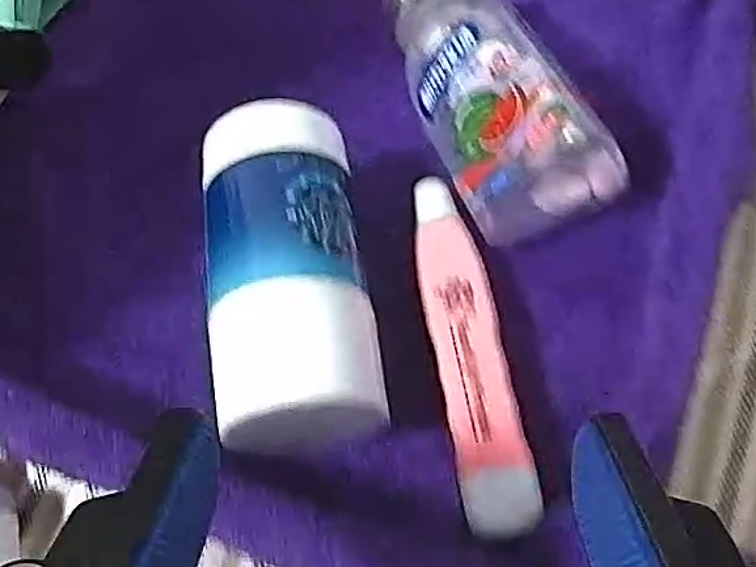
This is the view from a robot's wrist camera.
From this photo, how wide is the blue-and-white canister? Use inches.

1.3 inches

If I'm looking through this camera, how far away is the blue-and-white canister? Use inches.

6.2 inches

